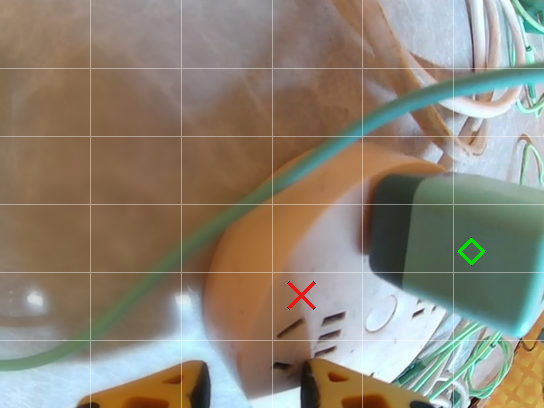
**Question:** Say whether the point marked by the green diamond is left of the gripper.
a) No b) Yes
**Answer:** a) No

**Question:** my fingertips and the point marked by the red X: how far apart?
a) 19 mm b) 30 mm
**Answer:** b) 30 mm

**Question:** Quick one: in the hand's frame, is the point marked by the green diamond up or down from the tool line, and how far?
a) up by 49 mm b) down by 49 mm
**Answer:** a) up by 49 mm

